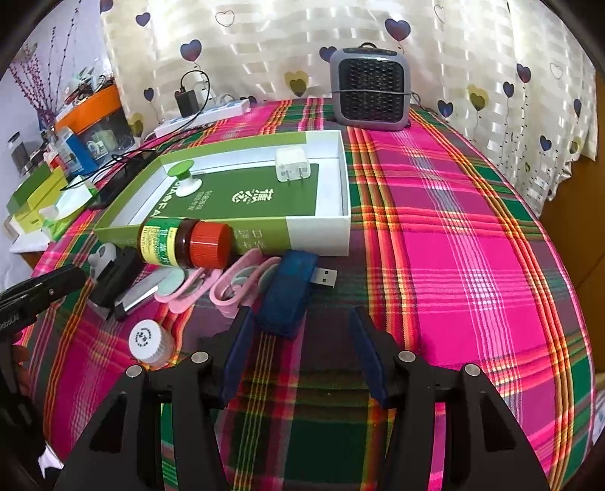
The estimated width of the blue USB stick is 2.3 centimetres.
